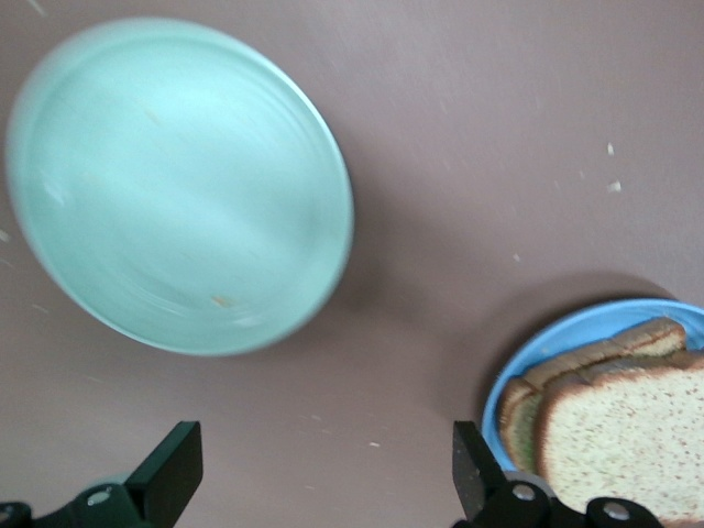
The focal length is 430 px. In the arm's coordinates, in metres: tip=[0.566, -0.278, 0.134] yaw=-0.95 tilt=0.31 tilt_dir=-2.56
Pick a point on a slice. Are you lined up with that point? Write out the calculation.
Slice: at (619, 424)
Going straight down, the gripper lands at: (342, 277)
Gap right in the image ≈ 0.177 m
Gap up in the image ≈ -0.079 m
Image right, in the arm's axes = (cos(yaw), sin(yaw)) = (cos(-0.95), sin(-0.95)) = (0.582, -0.813)
Image up, in the arm's axes = (-sin(yaw), cos(yaw)) = (0.813, 0.582)
Move = gap right * image right + gap up * image up = 0.177 * (0.582, -0.813) + (-0.079) * (0.813, 0.582) = (0.039, -0.190) m
New position = tip + move = (0.566, -0.278) + (0.039, -0.190) = (0.605, -0.468) m
Length of the move = sqrt(0.039^2 + (-0.190)^2) = 0.194 m
Lined up (within 0.02 m)? 0.194 >= 0.02, so no
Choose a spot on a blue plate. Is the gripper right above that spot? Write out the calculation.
Blue plate: at (182, 195)
Going straight down, the gripper lands at: (342, 277)
Gap right in the image ≈ -0.100 m
Gap up in the image ≈ 0.061 m
Image right, in the arm's axes = (cos(yaw), sin(yaw)) = (cos(-0.95), sin(-0.95)) = (0.582, -0.813)
Image up, in the arm's axes = (-sin(yaw), cos(yaw)) = (0.813, 0.582)
Move = gap right * image right + gap up * image up = -0.100 * (0.582, -0.813) + 0.061 * (0.813, 0.582) = (-0.009, 0.117) m
New position = tip + move = (0.566, -0.278) + (-0.009, 0.117) = (0.557, -0.161) m
Length of the move = sqrt((-0.009)^2 + 0.117^2) = 0.117 m
Lined up (within 0.02 m)? 0.117 >= 0.02, so no
